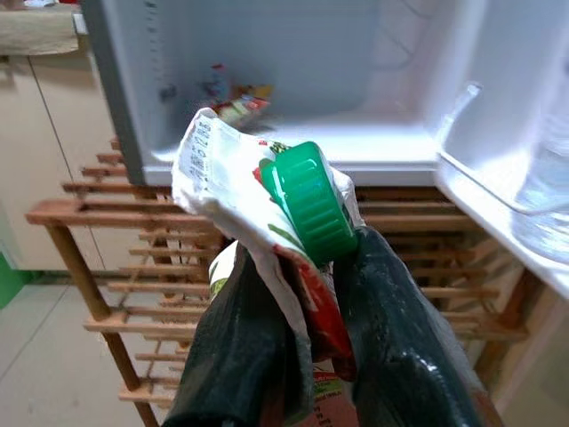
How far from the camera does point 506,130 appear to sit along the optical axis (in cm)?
26.7

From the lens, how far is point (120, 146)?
1.341ft

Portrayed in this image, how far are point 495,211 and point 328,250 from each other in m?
0.227

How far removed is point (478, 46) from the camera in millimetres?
345

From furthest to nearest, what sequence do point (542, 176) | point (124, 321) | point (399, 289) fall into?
point (124, 321) > point (542, 176) > point (399, 289)

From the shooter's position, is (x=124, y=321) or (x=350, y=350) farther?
(x=124, y=321)

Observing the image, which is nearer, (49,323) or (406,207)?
(406,207)

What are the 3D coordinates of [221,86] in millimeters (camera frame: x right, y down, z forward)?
(-84, -167, 490)

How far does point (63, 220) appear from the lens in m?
0.395

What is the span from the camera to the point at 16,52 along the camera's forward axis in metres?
0.768

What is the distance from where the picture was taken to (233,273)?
72mm

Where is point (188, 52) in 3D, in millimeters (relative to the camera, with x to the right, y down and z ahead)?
(-132, -221, 505)

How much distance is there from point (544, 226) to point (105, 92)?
0.401 m

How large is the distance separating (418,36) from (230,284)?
1.732ft

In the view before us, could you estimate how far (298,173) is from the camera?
7.5 cm

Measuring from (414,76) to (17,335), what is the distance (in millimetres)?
1195

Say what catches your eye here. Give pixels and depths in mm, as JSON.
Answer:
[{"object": "green screw cap", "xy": [308, 207], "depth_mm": 72}]

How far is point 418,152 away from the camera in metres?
0.419
